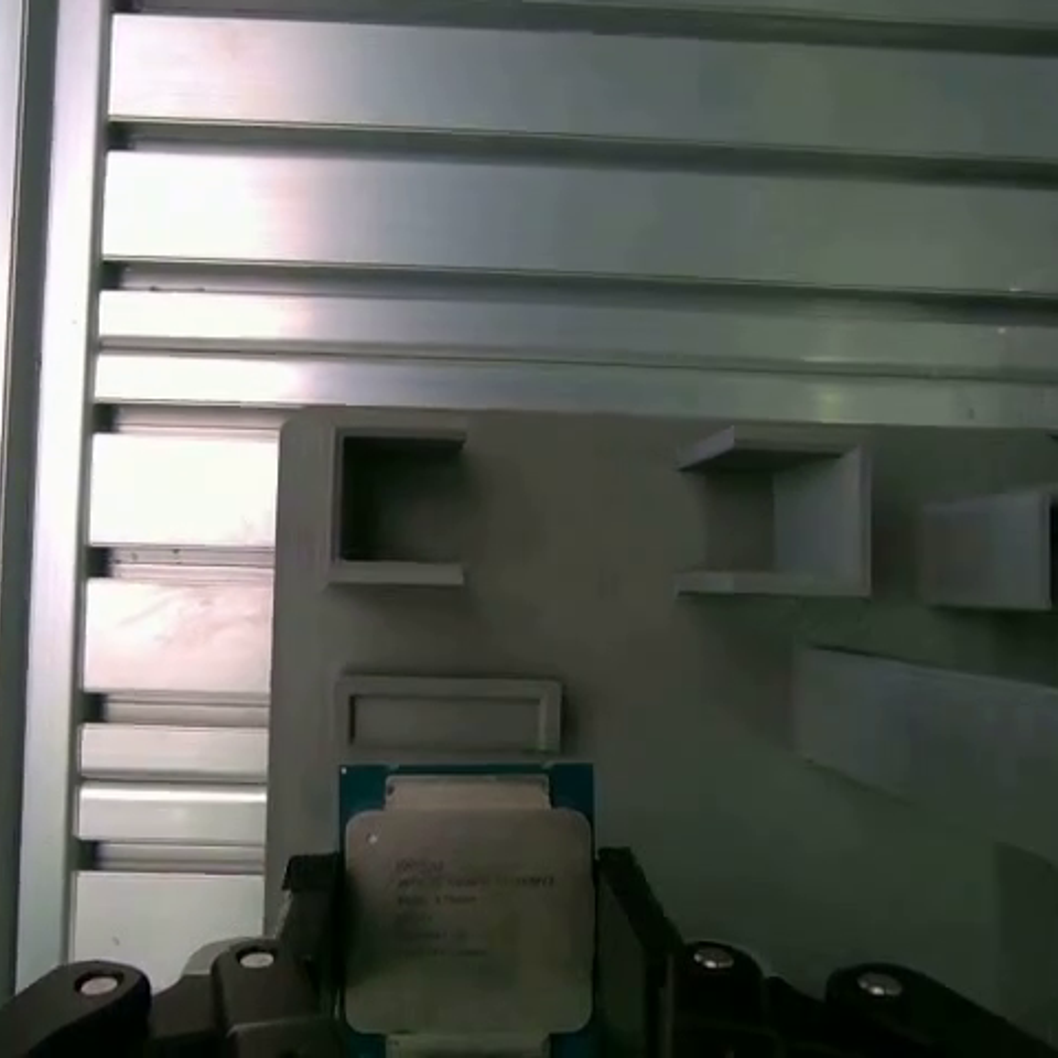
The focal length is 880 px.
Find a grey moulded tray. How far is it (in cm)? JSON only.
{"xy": [785, 490], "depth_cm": 23.0}
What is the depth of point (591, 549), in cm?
23.7
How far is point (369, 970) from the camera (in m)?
0.147
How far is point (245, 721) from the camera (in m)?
0.241
